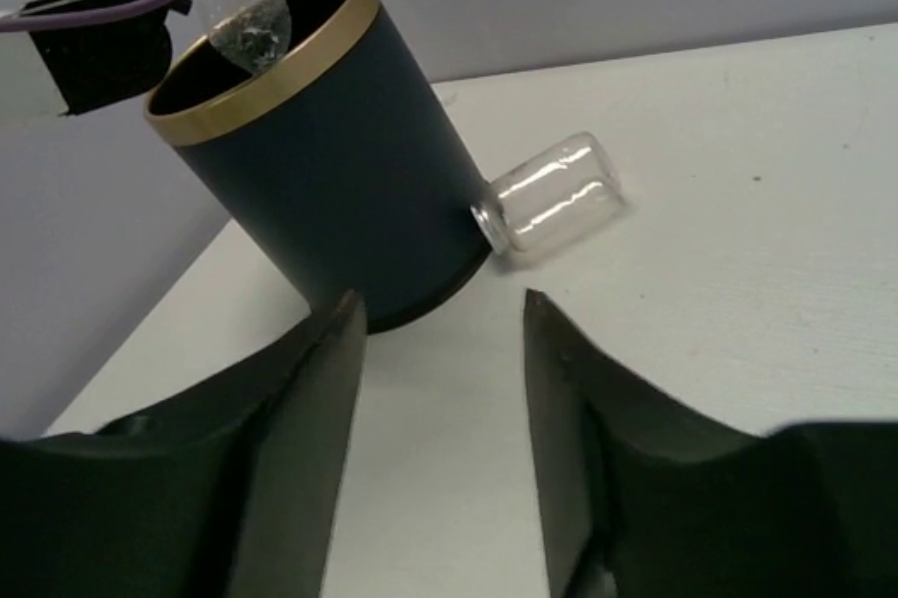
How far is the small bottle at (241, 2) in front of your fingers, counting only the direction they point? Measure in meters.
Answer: 0.313 m.
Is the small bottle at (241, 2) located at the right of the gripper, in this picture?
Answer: No.
